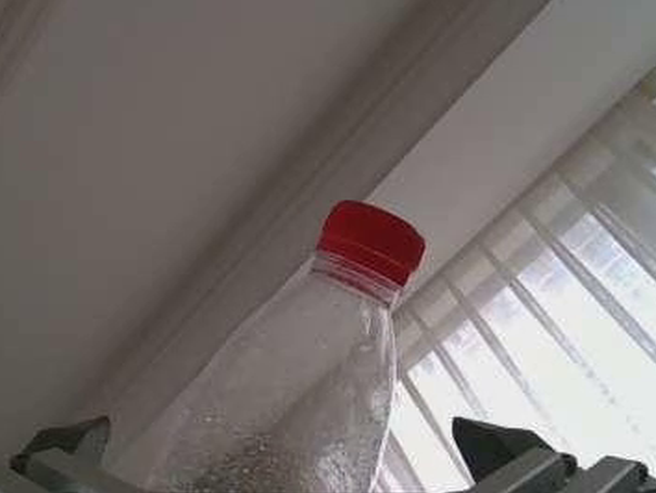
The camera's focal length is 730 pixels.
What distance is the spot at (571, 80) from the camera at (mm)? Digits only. 2239
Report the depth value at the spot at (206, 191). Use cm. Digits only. 214.5
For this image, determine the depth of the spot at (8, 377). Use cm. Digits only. 229.1
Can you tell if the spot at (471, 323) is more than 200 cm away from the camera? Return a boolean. True
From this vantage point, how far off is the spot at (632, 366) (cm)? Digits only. 242.7
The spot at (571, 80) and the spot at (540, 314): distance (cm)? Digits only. 83.4
